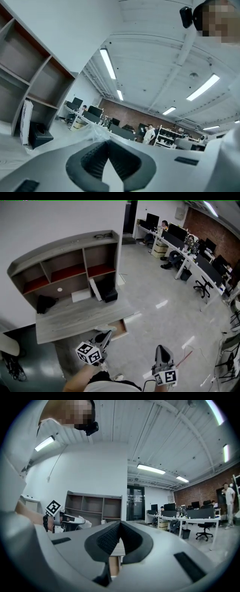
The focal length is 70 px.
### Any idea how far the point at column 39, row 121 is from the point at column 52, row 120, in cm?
15 cm

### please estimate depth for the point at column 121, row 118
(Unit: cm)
485 cm

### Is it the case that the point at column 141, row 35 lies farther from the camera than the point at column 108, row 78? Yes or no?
no

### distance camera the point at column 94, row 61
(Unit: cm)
277 cm

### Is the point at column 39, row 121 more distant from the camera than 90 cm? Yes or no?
no

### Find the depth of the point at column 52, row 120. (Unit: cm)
40 cm

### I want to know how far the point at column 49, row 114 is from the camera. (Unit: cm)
42 cm

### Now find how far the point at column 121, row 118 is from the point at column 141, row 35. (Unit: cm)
445 cm

